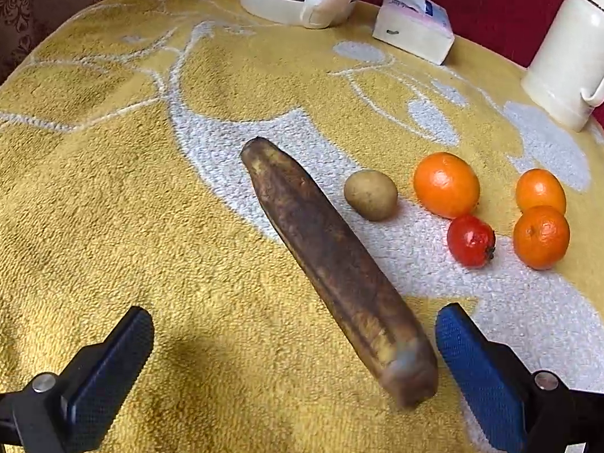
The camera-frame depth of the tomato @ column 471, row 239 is 0.166 m.
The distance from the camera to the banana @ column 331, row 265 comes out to 0.125 m.
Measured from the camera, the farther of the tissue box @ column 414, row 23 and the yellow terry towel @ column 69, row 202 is the tissue box.
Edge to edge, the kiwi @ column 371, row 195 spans 0.028 m.
